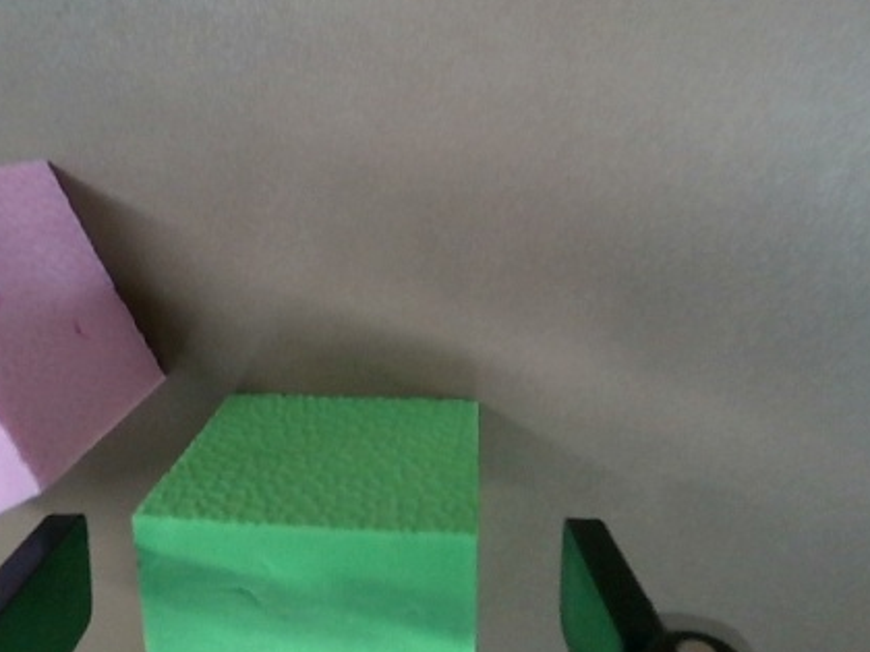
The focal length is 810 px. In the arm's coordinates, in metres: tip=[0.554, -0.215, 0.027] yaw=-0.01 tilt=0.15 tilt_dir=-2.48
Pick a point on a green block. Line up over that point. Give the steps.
Green block: pixel (307, 572)
Going straight down, the gripper lands at: (324, 562)
Error right in the image ≈ 0.002 m
Error up in the image ≈ 0.014 m
Image right, in the arm's axes = (cos(yaw), sin(yaw)) = (cos(-0.01), sin(-0.01)) = (1.000, -0.010)
Image up, in the arm's axes = (-sin(yaw), cos(yaw)) = (0.010, 1.000)
Move = error right × image right + error up × image up = 0.002 × (1.000, -0.010) + 0.014 × (0.010, 1.000) = (0.002, 0.014) m
Goal = tip + move = (0.554, -0.215) + (0.002, 0.014) = (0.556, -0.201) m
Distance to move = √(0.002² + 0.014²) = 0.014 m
Lined up already (within 0.02 m)? 0.014 < 0.02, so yes
